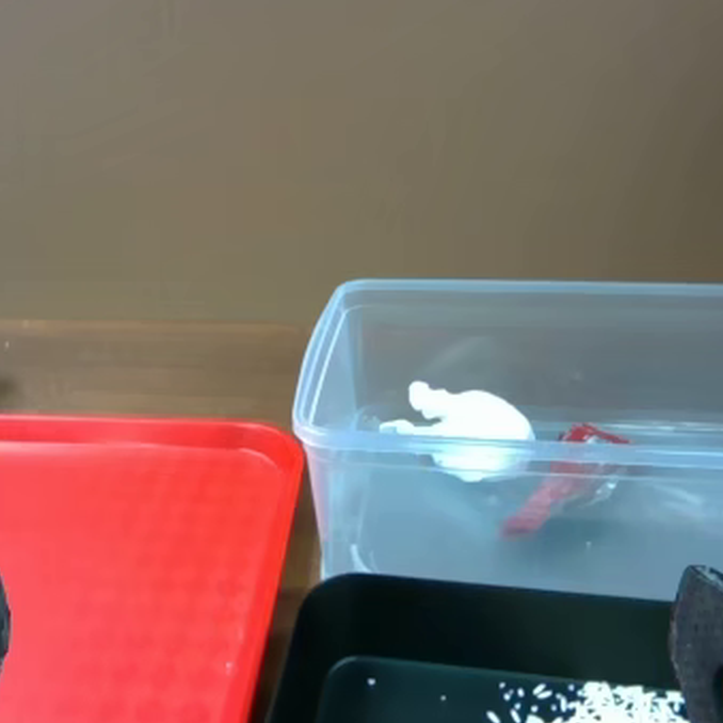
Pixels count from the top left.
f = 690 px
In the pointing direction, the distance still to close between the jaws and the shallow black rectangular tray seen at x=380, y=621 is 0.150 m.
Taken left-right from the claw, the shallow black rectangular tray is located 0.017 m to the right.
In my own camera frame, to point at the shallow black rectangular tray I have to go down.
